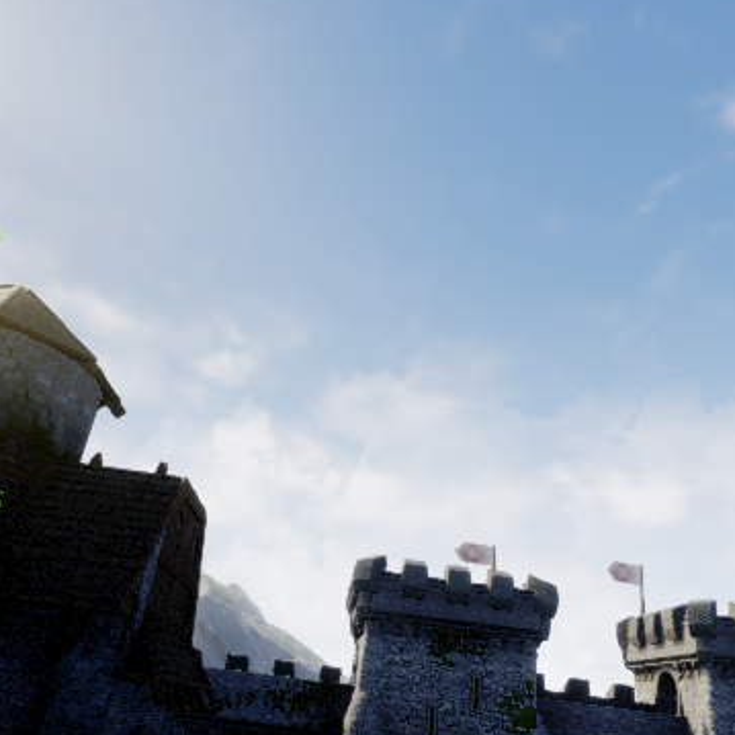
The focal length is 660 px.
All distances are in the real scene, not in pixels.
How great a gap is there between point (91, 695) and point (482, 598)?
2900 cm

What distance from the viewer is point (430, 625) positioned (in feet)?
119

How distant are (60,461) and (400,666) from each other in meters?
26.5

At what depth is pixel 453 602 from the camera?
3644 centimetres

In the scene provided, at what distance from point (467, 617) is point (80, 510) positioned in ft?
91.2

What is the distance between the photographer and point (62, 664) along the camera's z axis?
1160cm

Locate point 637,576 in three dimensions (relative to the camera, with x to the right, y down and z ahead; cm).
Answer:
(2025, 1574, 4740)

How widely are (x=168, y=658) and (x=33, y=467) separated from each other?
514 cm

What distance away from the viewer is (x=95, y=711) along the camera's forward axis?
444 inches

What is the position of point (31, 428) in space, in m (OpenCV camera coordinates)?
(-7.68, 1.48, 15.30)

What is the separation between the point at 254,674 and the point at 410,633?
9.34 metres

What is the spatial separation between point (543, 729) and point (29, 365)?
3274 centimetres

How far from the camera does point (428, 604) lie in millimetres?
36544

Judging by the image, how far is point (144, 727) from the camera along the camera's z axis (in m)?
13.7

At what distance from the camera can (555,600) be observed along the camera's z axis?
3724 cm

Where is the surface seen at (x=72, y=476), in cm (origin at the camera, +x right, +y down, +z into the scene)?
(-653, 249, 1474)

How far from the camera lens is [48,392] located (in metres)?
15.8

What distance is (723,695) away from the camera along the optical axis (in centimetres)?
3566
